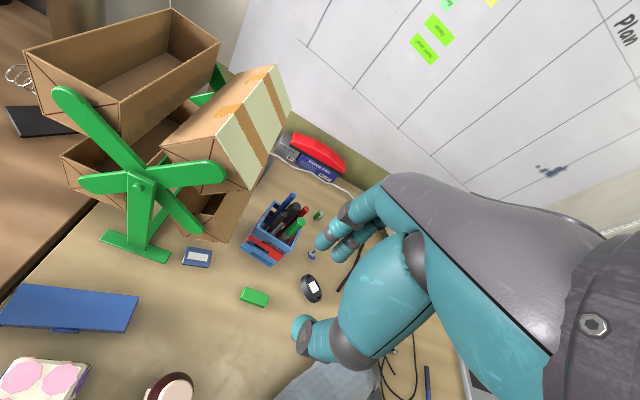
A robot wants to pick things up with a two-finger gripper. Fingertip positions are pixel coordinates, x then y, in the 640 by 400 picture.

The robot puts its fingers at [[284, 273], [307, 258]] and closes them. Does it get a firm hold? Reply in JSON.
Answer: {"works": false, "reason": "misses"}

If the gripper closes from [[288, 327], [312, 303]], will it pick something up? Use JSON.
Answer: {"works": false, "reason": "finger_hits_object"}

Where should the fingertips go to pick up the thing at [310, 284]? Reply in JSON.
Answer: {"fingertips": [[297, 298], [320, 281]]}

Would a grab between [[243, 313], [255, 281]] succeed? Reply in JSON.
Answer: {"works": true}

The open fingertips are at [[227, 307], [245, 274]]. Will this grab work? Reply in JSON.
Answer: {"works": false, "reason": "slips"}

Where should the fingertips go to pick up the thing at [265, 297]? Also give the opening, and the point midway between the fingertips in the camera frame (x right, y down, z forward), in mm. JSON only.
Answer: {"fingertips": [[249, 311], [257, 286]], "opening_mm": 43, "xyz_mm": [-114, 169, 406]}

